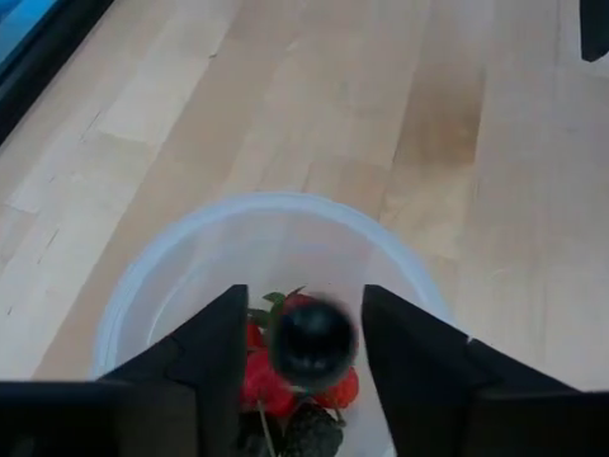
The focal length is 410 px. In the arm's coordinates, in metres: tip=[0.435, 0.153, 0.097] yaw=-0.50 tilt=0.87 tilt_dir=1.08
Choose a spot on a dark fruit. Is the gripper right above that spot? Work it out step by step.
Dark fruit: at (314, 436)
Going straight down, the gripper lands at: (296, 377)
Error right in the picture ≈ 0.006 m
Error up in the picture ≈ -0.028 m
Picture right, in the arm's axes = (cos(yaw), sin(yaw)) = (cos(-0.50), sin(-0.50)) = (0.878, -0.479)
Picture up, in the arm's axes = (-sin(yaw), cos(yaw)) = (0.479, 0.878)
Move = error right × picture right + error up × picture up = 0.006 × (0.878, -0.479) + (-0.028) × (0.479, 0.878) = (-0.008, -0.027) m
New position = tip + move = (0.435, 0.153) + (-0.008, -0.027) = (0.427, 0.126) m
Distance to move = √((-0.008)² + (-0.027)²) = 0.028 m
Lined up (within 0.02 m)? 0.028 ≥ 0.02, so no
